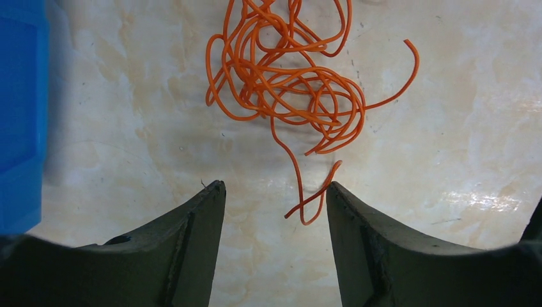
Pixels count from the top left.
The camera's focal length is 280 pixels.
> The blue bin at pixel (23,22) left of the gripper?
yep
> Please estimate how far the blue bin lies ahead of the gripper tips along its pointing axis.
37 mm more.
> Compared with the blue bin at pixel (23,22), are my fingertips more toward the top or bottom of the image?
The fingertips are closer to the bottom edge than the blue bin at pixel (23,22).
